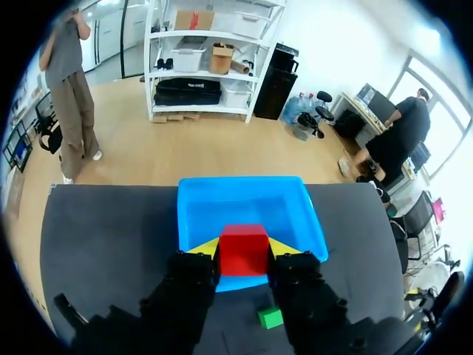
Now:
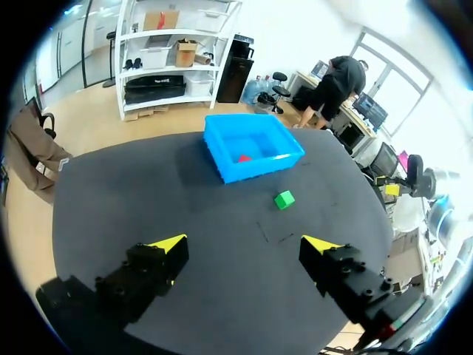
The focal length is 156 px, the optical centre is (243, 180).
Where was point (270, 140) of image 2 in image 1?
[288, 214]
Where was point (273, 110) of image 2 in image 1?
[314, 133]
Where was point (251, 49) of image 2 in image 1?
[296, 63]
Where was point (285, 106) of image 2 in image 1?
[327, 130]
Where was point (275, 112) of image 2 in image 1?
[315, 136]
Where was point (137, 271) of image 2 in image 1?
on the gripper
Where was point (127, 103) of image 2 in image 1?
[156, 104]
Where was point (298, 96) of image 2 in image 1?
[342, 120]
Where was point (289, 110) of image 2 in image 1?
[330, 135]
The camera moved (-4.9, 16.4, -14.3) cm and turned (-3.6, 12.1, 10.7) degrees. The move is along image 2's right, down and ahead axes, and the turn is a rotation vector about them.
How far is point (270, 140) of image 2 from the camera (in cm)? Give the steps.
Same point in image 1: (288, 214)
Lens distortion: small
Corrected for the turn = (288, 214) rotated by (3.6, -12.1, -10.7) degrees = (258, 197)
Disparity in y = 197 - 140 = 57 px
Pixels from centre = 197 - 180 = 17 px
Depth = (focal length * move down - pixels from centre * move ahead) / disparity = (156 * 16.4 - 17 * (-14.3)) / 57 = (2558.4 - (-243.1)) / 57 = 2801.5 / 57 = 49.1 cm
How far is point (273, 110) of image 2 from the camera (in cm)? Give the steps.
Same point in image 1: (314, 133)
Lens distortion: too large to triangulate
Depth by eye ≈ 221.4 cm
